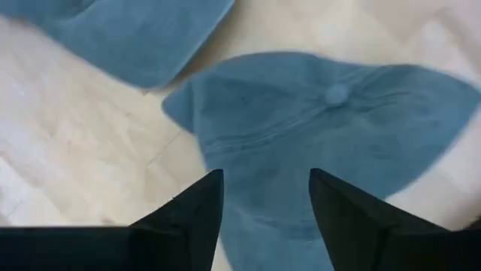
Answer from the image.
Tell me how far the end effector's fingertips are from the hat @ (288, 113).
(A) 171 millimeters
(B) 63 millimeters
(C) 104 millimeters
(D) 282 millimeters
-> (C) 104 millimeters
